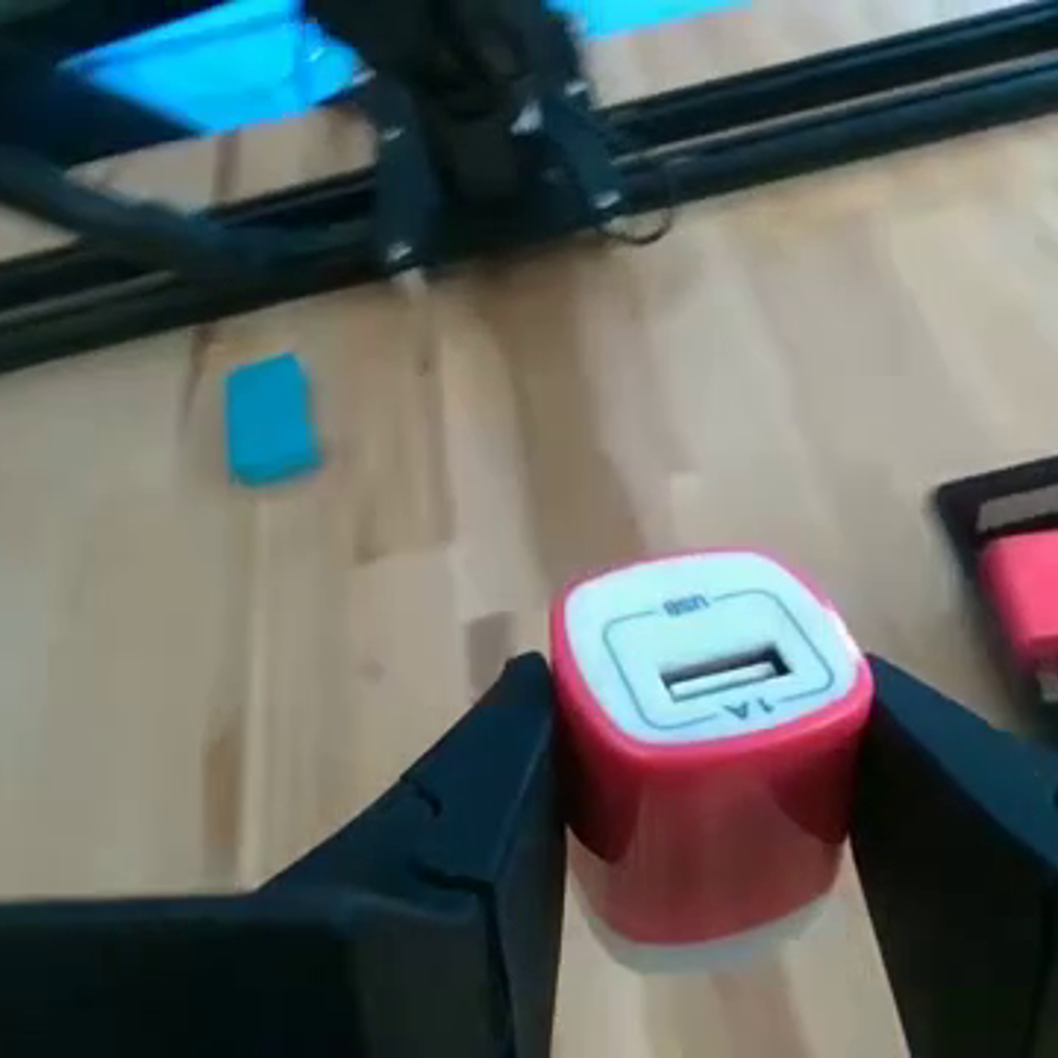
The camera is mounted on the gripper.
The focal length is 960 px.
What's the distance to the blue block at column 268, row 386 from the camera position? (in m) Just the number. 0.450
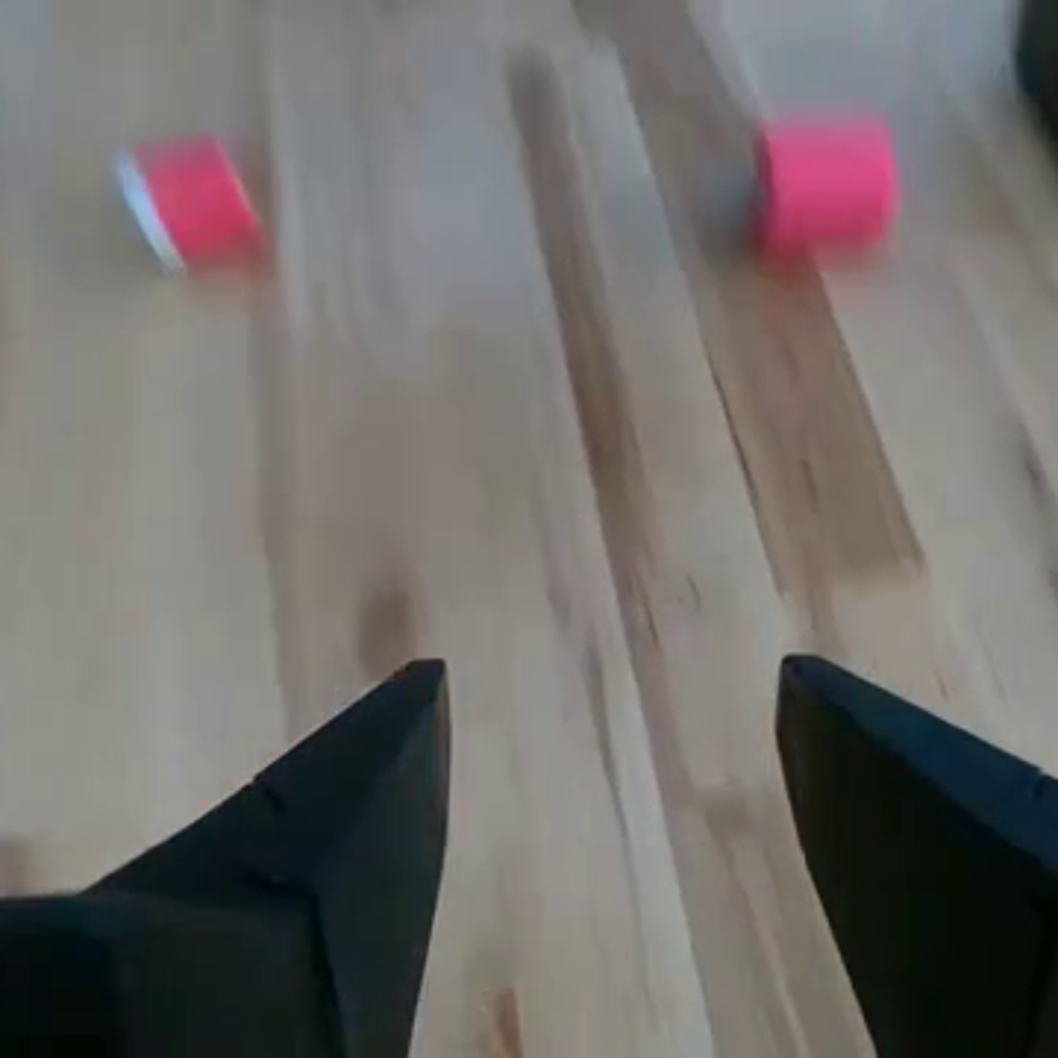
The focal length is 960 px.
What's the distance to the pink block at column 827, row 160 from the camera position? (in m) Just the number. 0.291
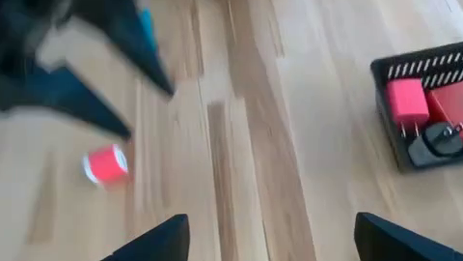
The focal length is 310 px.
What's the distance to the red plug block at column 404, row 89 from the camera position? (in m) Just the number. 0.295
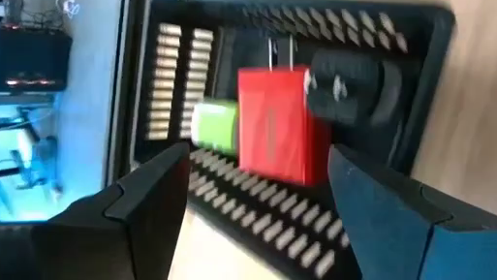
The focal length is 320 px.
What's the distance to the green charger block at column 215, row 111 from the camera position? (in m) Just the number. 0.187
